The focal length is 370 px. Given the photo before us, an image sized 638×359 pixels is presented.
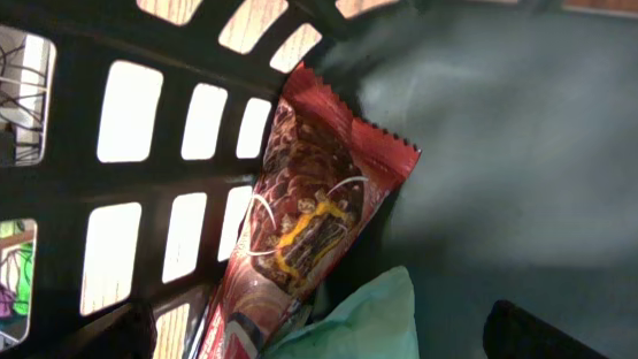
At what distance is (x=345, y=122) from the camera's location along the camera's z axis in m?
0.14

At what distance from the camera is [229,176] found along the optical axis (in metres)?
0.12

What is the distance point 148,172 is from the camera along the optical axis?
0.302 ft

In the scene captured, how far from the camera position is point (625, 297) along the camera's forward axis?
0.12m

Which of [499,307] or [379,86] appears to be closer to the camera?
[499,307]

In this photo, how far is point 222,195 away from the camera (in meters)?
0.12

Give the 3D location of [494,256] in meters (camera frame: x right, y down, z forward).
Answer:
(0.060, 0.026, 0.127)

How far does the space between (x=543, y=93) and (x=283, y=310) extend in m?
0.11

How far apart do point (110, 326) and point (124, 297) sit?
15 mm

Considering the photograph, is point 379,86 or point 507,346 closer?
point 507,346

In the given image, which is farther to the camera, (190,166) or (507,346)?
(190,166)

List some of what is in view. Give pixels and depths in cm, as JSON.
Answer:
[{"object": "long red snack wrapper", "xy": [305, 230], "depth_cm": 12.7}, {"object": "pale green packet", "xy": [356, 344], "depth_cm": 12.0}]

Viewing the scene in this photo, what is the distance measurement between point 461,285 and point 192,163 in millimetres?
100

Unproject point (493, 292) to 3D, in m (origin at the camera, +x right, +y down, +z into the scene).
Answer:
(0.061, 0.039, 0.129)

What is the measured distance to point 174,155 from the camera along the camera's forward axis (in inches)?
3.90

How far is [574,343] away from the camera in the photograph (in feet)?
0.23

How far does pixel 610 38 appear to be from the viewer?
0.11 m
